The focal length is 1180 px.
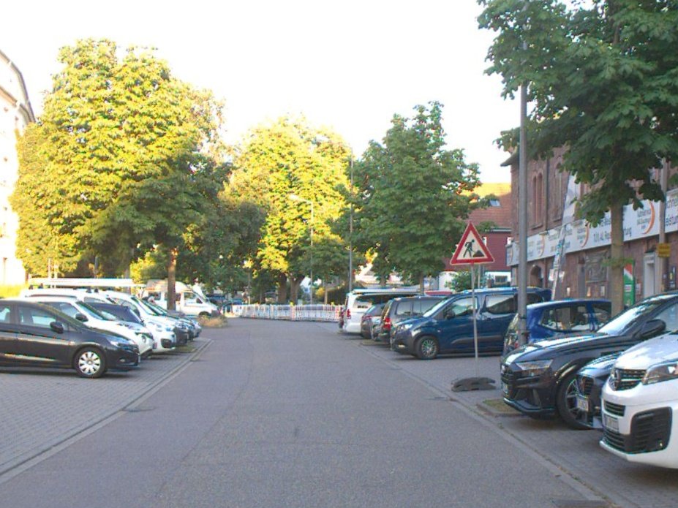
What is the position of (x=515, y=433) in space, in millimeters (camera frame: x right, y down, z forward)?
(2198, 2129, 14582)

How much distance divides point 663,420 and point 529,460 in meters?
2.17

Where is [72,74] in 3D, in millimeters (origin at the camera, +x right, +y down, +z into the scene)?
(-8220, -5264, 36909)

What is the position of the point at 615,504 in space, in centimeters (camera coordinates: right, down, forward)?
(222, 192, 938)

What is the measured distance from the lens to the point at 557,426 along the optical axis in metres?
14.9

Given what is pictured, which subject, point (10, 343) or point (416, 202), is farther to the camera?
point (416, 202)

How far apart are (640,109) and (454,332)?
56.8ft

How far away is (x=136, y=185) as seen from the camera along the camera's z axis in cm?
3614

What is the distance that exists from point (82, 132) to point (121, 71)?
2210mm

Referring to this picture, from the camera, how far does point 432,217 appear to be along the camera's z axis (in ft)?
142

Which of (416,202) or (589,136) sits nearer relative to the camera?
(589,136)

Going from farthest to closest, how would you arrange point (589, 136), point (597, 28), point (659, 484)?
1. point (597, 28)
2. point (589, 136)
3. point (659, 484)

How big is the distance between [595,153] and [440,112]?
25.9m

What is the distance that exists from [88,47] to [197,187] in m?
5.38

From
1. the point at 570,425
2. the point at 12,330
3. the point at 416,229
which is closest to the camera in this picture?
the point at 570,425

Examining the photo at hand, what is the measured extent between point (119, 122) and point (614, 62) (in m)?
26.0

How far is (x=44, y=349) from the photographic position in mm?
24433

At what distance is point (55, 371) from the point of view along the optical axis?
2526 cm

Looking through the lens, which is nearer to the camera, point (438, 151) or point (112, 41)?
point (112, 41)

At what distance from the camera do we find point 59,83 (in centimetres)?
3771

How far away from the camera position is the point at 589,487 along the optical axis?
1027cm

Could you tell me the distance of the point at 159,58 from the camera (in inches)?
1476

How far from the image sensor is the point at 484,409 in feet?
58.1
